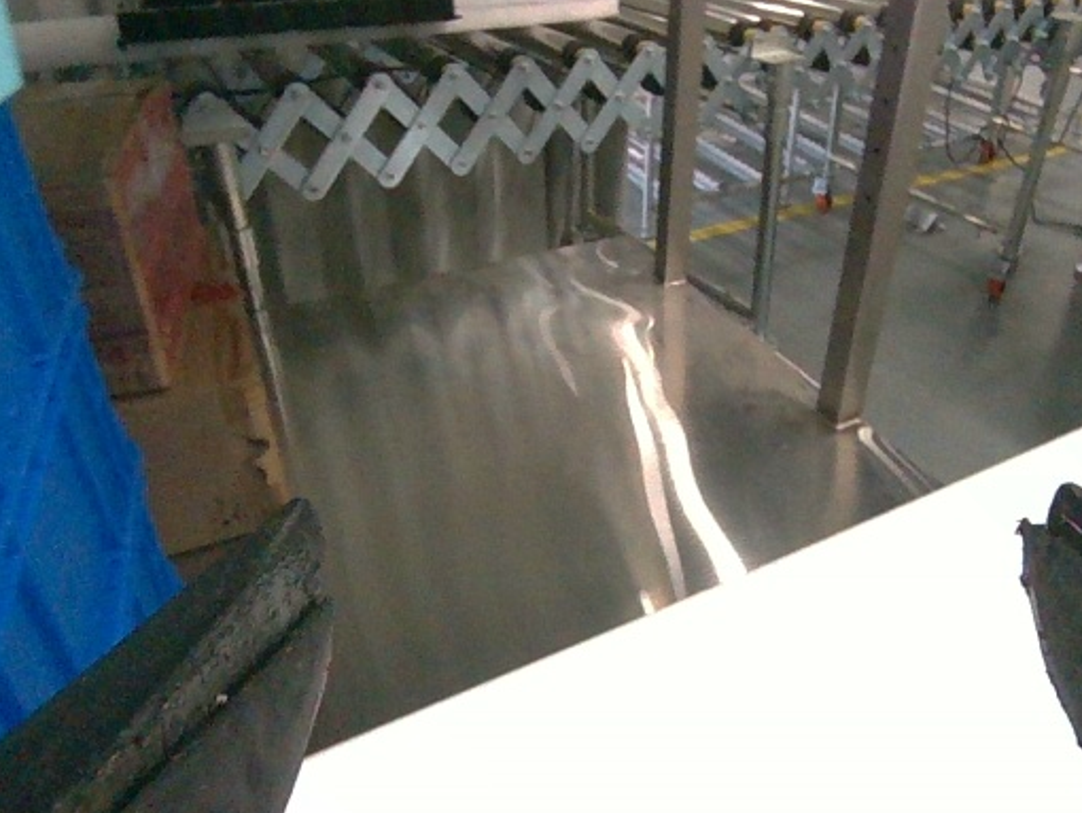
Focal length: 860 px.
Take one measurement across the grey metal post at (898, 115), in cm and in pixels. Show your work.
Actual span: about 5.2 cm
Endpoints: (870, 110), (922, 120)
Span in pixels = sqrt((922 - 870)^2 + (120 - 110)^2) = 53 px
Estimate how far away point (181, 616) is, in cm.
7.8
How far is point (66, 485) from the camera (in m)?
0.470
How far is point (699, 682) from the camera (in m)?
0.432
